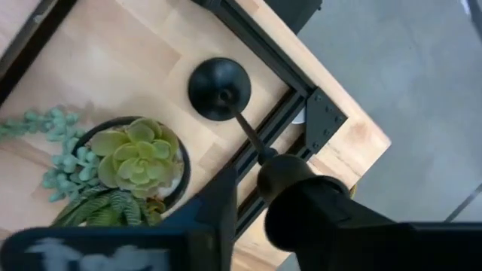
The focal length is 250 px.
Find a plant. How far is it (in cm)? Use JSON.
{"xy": [138, 147], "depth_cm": 19.3}
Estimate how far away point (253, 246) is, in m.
0.36
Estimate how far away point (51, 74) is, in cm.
22.6
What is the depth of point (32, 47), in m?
0.20
